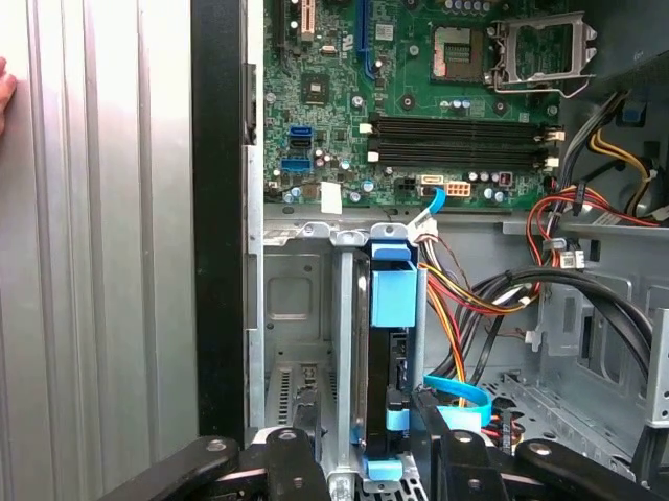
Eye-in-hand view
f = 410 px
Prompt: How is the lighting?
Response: Bright, with some glare on the left

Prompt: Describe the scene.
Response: An opened desktop computer case shows a green motherboard at the top, with drive bays and bundled cables below it. Black gripper parts reach in from the bottom edge. A ribbed, light-coloured surface fills the left side, with part of a hand at its edge.

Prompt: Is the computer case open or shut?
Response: The computer case is open, with its insides showing.

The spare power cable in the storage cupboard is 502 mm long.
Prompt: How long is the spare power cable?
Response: The spare power cable is 502 mm long.

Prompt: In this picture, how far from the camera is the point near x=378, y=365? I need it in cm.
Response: Its depth is about 19.9 cm.

